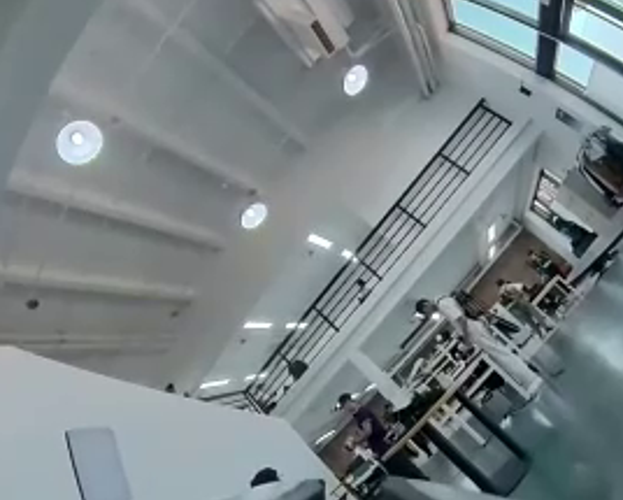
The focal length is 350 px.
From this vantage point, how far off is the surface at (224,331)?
298.4 inches

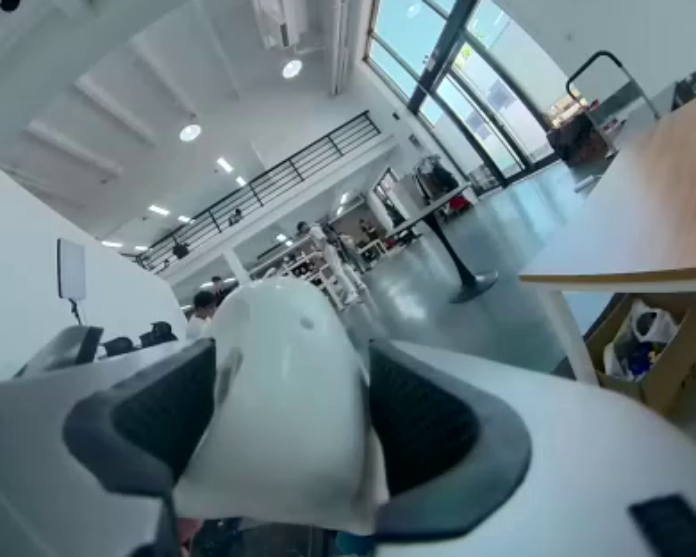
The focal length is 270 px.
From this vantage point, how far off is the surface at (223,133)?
232.4 inches

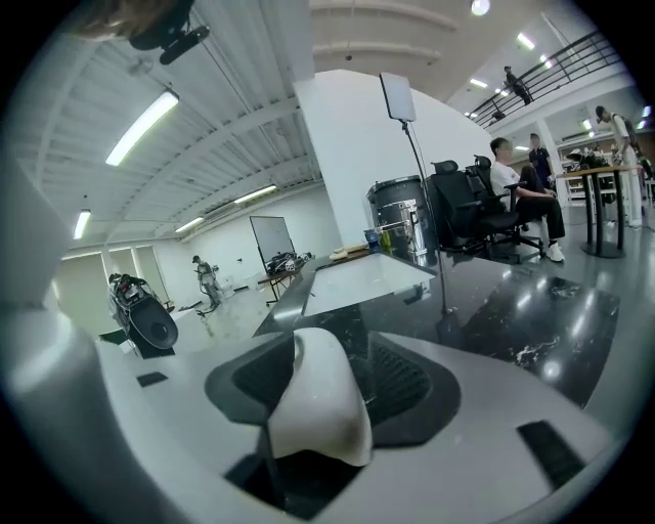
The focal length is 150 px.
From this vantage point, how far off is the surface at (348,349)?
6.7 inches

